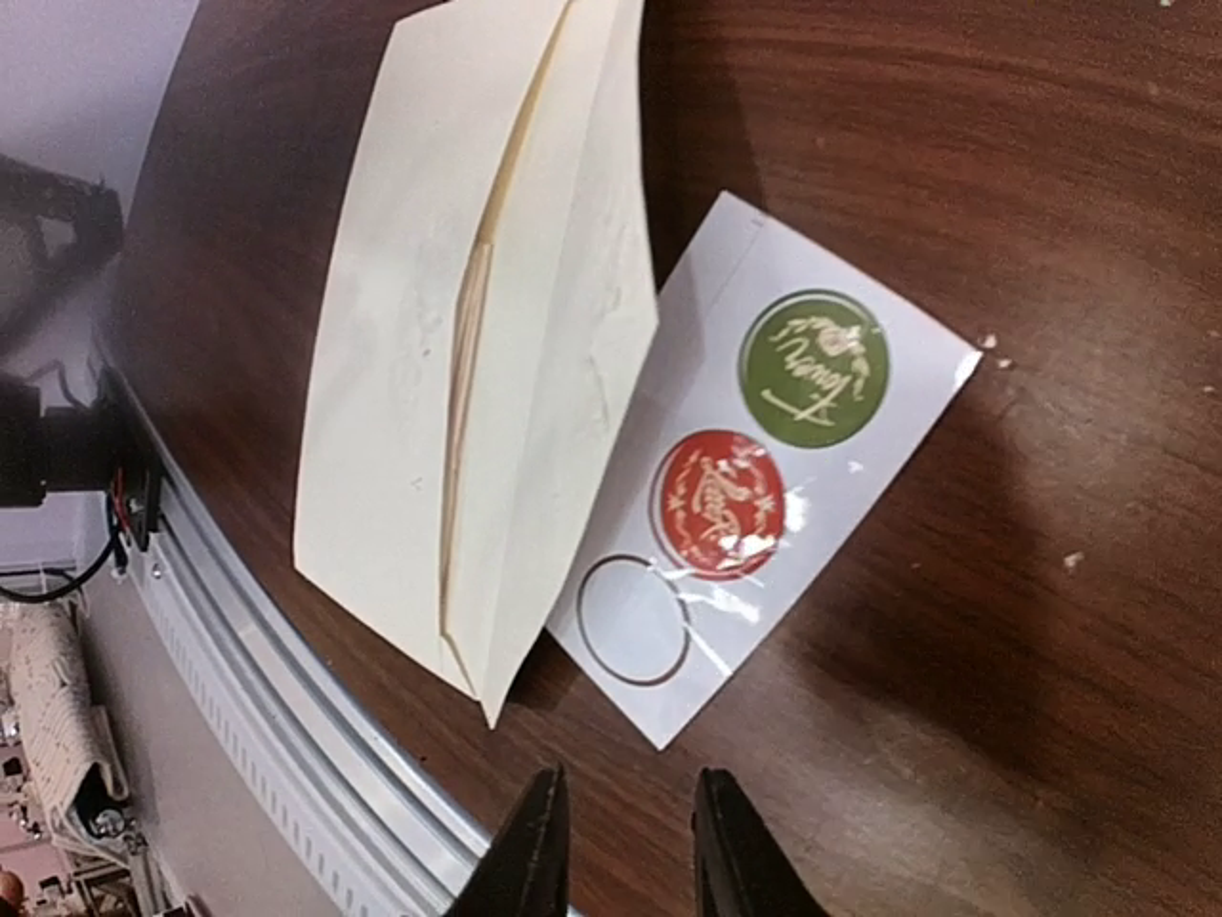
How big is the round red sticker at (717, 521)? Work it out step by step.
Real size ≈ 3.2 cm
Endpoints: (717, 430), (717, 579)
Apparent size = 579 - 430 = 149 px
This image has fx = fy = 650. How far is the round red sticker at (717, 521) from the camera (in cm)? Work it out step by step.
Distance from the camera = focal length × real size / apparent size = 650 × 3.2 / 149 = 14.0 cm
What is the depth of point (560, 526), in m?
0.141
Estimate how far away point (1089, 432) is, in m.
0.097
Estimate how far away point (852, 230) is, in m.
0.121
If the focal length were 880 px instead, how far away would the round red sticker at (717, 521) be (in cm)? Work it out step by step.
Distance from the camera = focal length × real size / apparent size = 880 × 3.2 / 149 = 18.9 cm
